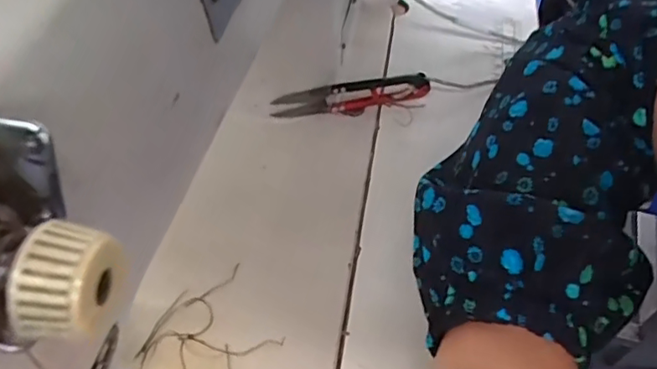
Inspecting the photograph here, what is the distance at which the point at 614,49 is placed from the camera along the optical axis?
29.4 centimetres

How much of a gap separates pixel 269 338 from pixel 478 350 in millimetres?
111

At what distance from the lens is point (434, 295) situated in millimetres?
257

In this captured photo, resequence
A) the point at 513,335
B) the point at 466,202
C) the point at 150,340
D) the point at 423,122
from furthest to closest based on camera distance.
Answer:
the point at 423,122 > the point at 150,340 > the point at 466,202 > the point at 513,335

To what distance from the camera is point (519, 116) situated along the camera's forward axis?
11.49 inches

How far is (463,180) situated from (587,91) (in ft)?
0.249

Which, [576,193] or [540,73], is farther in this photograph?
[540,73]

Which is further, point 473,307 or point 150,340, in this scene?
point 150,340

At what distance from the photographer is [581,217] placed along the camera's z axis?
236 mm

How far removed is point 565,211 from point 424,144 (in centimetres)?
15.0

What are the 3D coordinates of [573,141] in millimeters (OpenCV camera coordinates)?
(117, -21, 272)

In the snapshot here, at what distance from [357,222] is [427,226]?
7.0 cm

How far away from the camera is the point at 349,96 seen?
0.373 meters

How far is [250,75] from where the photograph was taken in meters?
0.352

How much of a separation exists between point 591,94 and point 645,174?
50 mm

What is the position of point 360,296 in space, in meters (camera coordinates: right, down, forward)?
(0.017, 0.060, 0.304)

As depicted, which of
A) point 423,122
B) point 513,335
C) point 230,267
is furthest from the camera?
point 423,122

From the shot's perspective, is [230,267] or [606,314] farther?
[230,267]

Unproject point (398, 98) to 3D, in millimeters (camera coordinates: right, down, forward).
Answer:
(48, -59, 387)

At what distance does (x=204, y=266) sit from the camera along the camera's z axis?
0.315 metres

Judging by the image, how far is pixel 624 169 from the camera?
276 millimetres

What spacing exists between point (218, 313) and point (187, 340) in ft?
0.067

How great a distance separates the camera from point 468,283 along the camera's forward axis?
24.6cm
